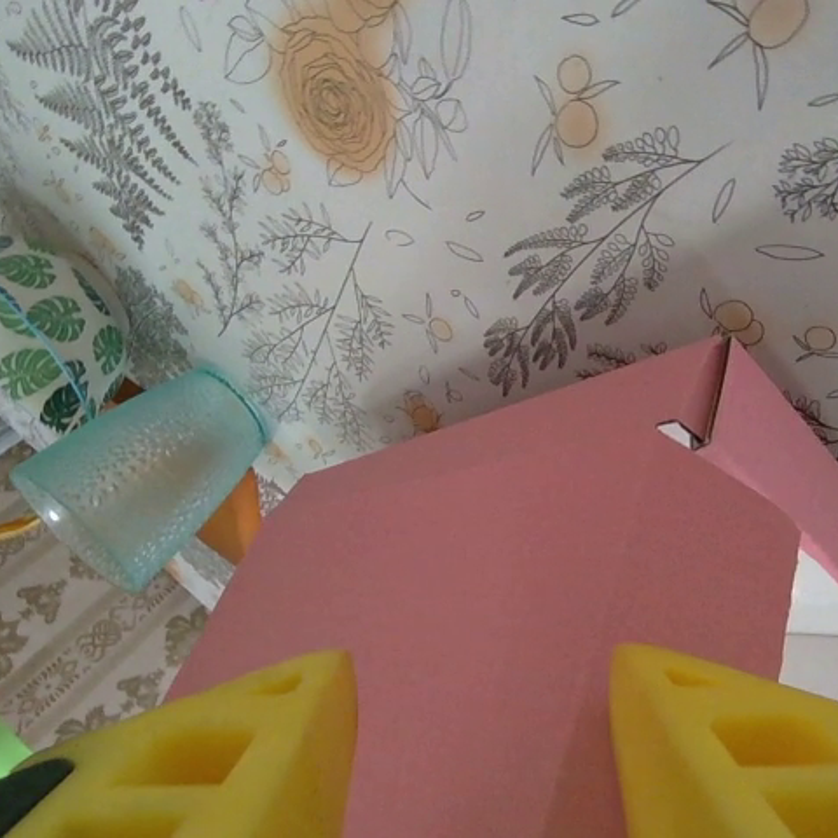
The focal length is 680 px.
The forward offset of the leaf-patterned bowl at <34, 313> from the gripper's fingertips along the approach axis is 22.5 centimeters.
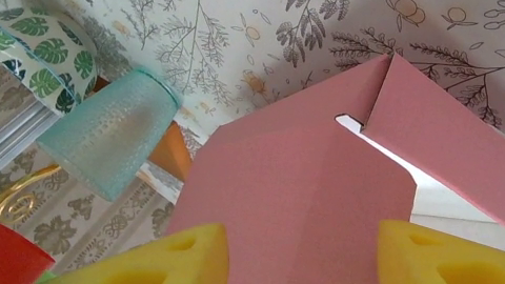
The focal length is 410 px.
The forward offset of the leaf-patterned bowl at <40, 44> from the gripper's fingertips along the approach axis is 24.1 centimeters.
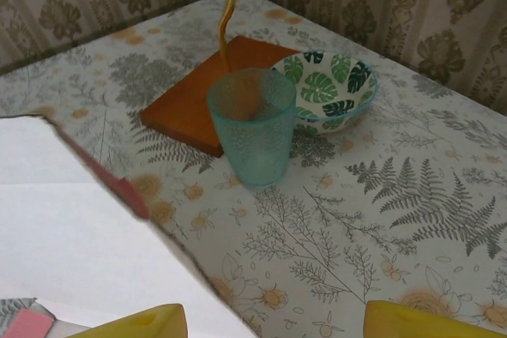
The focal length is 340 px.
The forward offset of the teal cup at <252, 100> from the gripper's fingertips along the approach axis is 26.7 centimeters.
